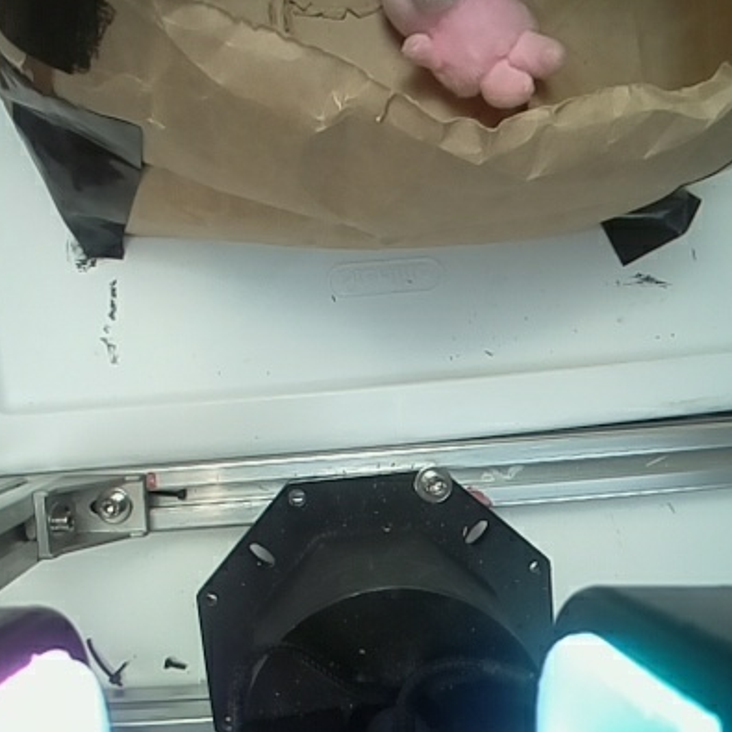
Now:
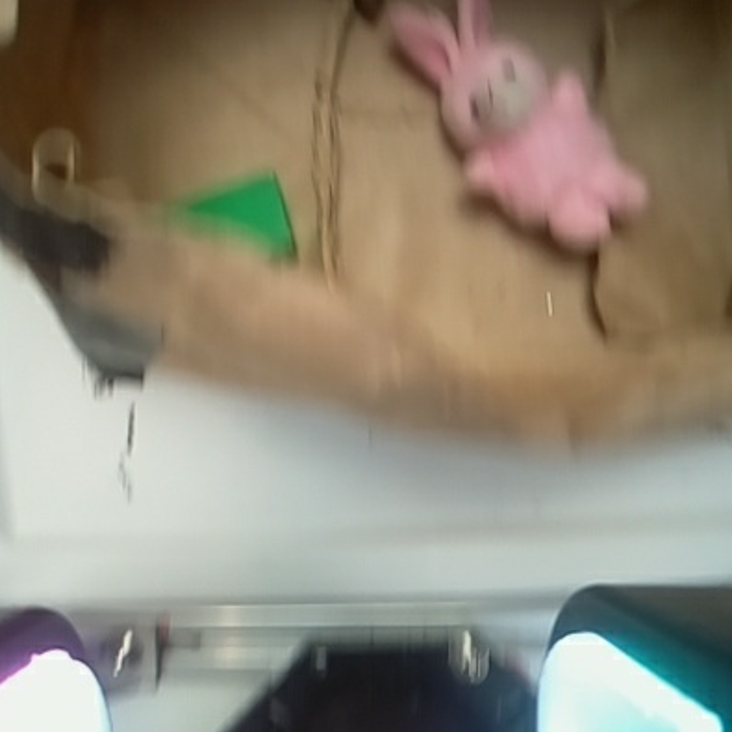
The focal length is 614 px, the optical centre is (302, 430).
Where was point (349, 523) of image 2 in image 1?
[318, 376]
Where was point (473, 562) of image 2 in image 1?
[434, 407]
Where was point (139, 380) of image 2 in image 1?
[120, 255]
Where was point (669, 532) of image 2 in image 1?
[611, 374]
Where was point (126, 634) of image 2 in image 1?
[115, 490]
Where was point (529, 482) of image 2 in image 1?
[480, 332]
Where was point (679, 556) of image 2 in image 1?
[621, 395]
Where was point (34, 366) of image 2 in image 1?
[20, 246]
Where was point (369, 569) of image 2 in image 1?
[339, 418]
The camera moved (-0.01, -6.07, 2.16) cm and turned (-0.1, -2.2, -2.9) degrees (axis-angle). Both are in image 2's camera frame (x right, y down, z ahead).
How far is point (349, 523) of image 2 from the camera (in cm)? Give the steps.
Same point in image 1: (318, 376)
Lens distortion: small
With the camera's turn undone = (318, 376) rotated by (0.1, 2.2, 2.9) degrees = (344, 376)
Parallax in y = 376 − 523 = -147 px
Pixels from centre = 376 − 430 = -54 px
Depth = (focal length × move down − pixels from centre × move ahead) ÷ parallax = (614 × (-6.07) − (-54) × 2.16) ÷ (-147) = (-3726.98 − (-116.64)) ÷ (-147) = -3610.34 ÷ (-147) = 24.6 cm
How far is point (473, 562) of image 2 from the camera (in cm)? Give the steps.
Same point in image 1: (434, 407)
Lens distortion: small
With the camera's turn undone = (434, 407) rotated by (0.1, 2.2, 2.9) degrees = (460, 413)
Parallax in y = 413 − 562 = -149 px
Pixels from centre = 413 − 430 = -17 px
Depth = (focal length × move down − pixels from centre × move ahead) ÷ parallax = (614 × (-6.07) − (-17) × 2.16) ÷ (-149) = (-3726.98 − (-36.72)) ÷ (-149) = -3690.26 ÷ (-149) = 24.8 cm
